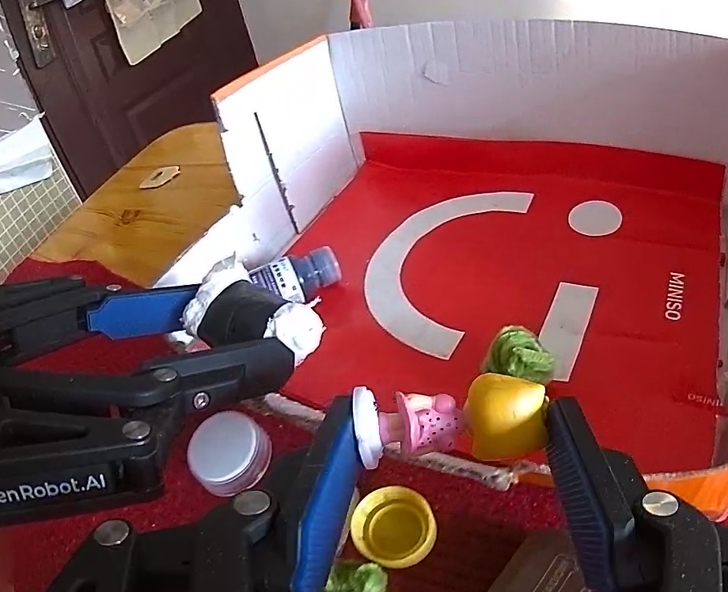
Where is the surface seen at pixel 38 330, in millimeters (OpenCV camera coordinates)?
(-128, 14, 159)

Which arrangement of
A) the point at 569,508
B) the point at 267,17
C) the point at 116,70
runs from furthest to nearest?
1. the point at 267,17
2. the point at 116,70
3. the point at 569,508

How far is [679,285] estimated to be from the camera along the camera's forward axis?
209mm

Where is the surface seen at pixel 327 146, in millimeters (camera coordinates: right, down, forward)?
(-29, -108, 344)

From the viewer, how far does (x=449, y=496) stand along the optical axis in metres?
0.18

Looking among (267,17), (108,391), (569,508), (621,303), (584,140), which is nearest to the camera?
(569,508)

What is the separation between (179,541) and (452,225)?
9.86 inches

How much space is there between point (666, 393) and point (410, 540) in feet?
0.39

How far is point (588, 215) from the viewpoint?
26.6cm

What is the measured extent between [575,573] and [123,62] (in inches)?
60.40

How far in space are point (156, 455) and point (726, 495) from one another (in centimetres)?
16.0

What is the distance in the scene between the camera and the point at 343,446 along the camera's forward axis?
0.10 metres

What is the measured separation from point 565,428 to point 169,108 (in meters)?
1.59

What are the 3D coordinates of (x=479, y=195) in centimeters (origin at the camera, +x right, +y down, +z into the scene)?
(7.4, -6.6, 30.9)

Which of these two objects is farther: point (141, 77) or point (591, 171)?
point (141, 77)

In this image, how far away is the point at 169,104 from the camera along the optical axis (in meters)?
1.39

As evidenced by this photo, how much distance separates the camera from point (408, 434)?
0.365ft

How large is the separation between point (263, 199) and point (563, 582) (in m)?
0.27

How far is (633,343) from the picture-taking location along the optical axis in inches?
7.67

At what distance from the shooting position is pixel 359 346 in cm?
24.1

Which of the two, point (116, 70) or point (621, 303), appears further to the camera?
point (116, 70)

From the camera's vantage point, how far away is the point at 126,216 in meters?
0.47

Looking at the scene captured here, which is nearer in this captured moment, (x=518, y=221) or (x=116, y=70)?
(x=518, y=221)
